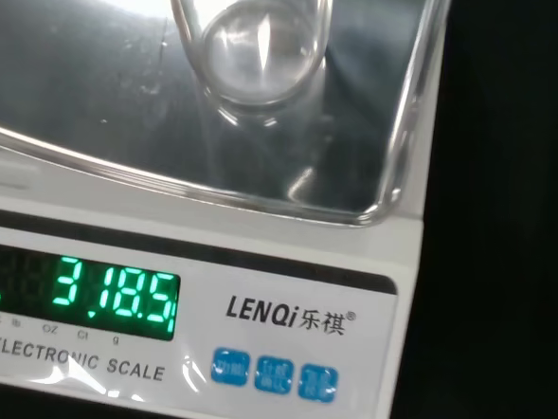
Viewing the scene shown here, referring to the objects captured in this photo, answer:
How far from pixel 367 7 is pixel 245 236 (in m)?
0.09

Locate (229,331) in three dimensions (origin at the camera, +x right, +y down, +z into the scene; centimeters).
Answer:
(-1.8, 4.4, 20.8)

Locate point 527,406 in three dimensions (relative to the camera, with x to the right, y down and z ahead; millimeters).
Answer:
(99, 79, 233)

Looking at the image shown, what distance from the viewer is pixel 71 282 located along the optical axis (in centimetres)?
21.3

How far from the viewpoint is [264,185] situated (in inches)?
7.42

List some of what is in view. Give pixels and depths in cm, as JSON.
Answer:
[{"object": "lit display", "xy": [115, 290], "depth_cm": 21.1}]

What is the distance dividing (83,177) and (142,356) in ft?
0.22

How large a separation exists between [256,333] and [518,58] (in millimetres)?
170

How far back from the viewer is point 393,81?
7.92 inches

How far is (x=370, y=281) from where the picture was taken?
0.20m

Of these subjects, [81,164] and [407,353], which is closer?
[81,164]

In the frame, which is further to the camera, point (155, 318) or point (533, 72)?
point (533, 72)

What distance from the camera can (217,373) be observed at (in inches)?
8.29

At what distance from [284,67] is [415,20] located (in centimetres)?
5.0

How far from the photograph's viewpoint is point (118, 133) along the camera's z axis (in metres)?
0.20

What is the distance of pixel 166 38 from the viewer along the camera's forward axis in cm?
20.7

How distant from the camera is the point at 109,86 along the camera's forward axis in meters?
0.20
